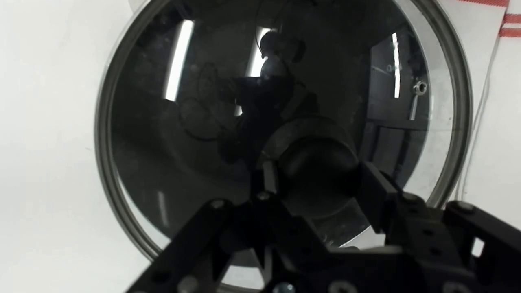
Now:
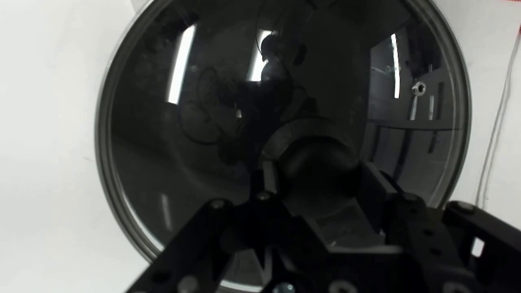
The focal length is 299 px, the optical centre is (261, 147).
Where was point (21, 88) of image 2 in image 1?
[24, 87]
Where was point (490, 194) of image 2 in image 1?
[468, 188]
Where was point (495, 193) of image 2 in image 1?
[474, 188]
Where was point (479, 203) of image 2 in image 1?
[458, 197]
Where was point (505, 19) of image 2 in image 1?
[484, 23]
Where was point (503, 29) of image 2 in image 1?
[482, 33]
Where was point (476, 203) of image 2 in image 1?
[456, 197]
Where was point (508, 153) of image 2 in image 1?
[487, 150]
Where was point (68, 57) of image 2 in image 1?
[67, 58]
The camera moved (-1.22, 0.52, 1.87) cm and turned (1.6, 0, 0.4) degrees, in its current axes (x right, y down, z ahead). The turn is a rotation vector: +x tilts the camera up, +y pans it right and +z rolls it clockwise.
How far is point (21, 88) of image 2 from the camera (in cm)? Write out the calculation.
Match in image 1: (24, 87)
Lens distortion: small
Without the rotation = (24, 87) rotated by (-1.6, 0, -0.4) degrees = (25, 97)
Shift in y = 97 - 88 = 9 px, too small to triangulate
Depth by eye ~ 26.9 cm
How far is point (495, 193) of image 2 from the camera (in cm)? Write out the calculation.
Match in image 1: (474, 188)
Lens distortion: small
Without the rotation = (474, 188) rotated by (-1.6, 0, -0.4) degrees = (475, 195)
Shift in x = 475 - 495 = -20 px
Pixels from centre = 475 - 261 = 214 px
Depth = (focal length * move right - pixels from centre * move ahead) / shift = (299 * (-1.22) - 214 * 1.87) / (-20) = (-364.78 - 400.18) / (-20) = -764.96 / (-20) = 38.2 cm
